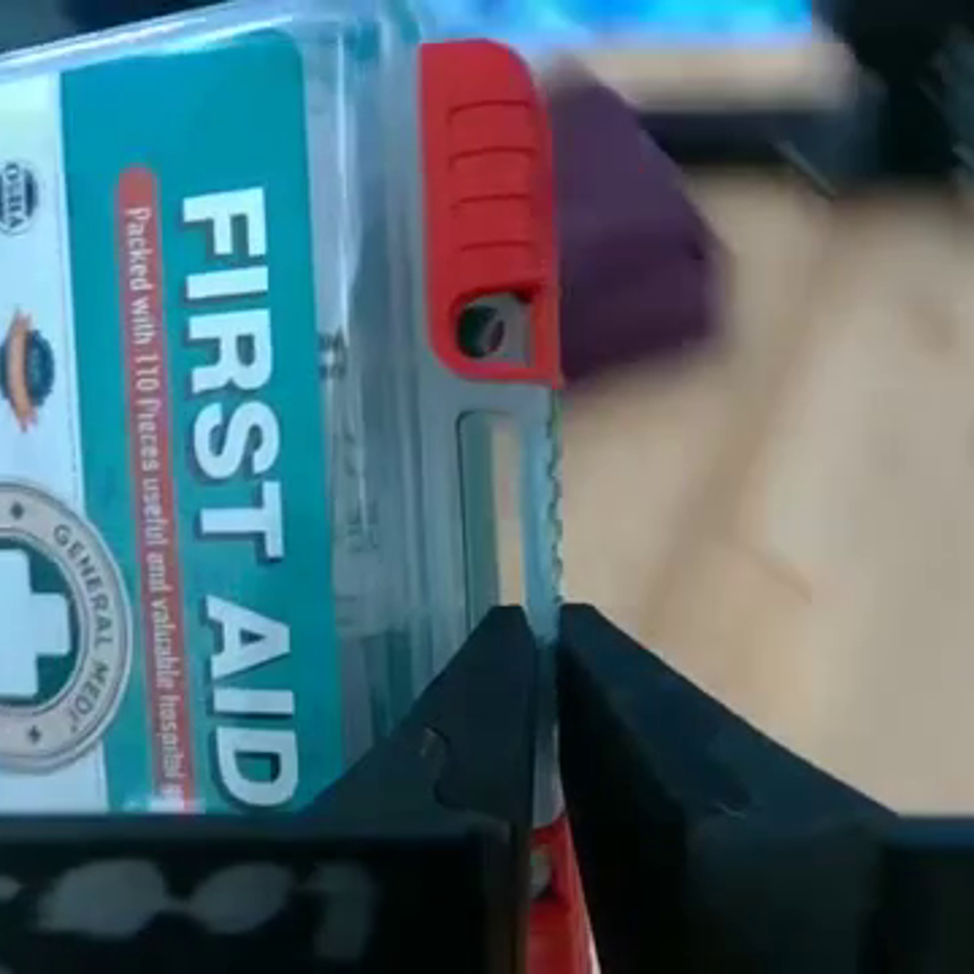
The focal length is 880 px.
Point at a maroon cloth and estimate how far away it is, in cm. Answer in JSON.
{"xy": [637, 239], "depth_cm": 52.3}
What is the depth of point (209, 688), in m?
0.113
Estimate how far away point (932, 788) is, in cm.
36.2
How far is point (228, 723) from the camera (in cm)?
11.2
